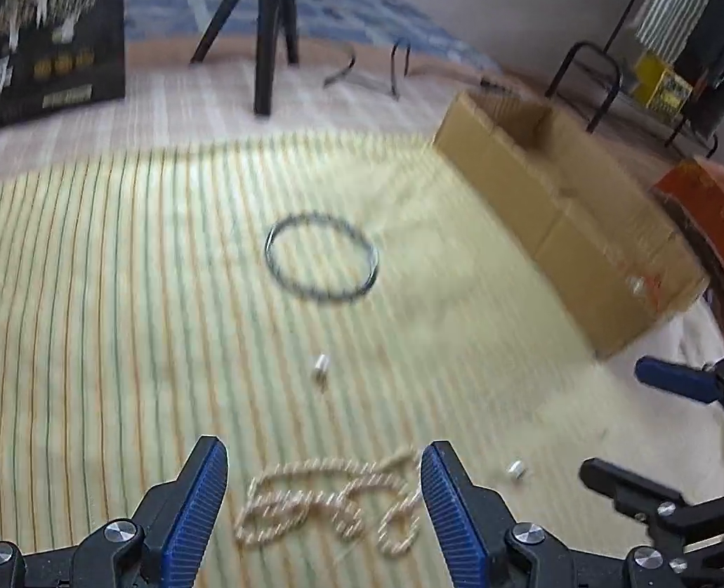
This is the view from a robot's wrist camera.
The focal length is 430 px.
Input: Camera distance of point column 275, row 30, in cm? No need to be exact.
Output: Depth: 34 cm.
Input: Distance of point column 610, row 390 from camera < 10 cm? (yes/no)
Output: No.
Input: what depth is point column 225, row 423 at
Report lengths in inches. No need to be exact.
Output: Its depth is about 7 in.
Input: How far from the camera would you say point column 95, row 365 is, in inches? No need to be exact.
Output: Somewhere near 7 in.
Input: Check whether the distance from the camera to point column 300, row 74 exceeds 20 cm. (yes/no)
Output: Yes.
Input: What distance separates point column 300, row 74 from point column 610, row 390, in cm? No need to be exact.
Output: 42 cm or so.
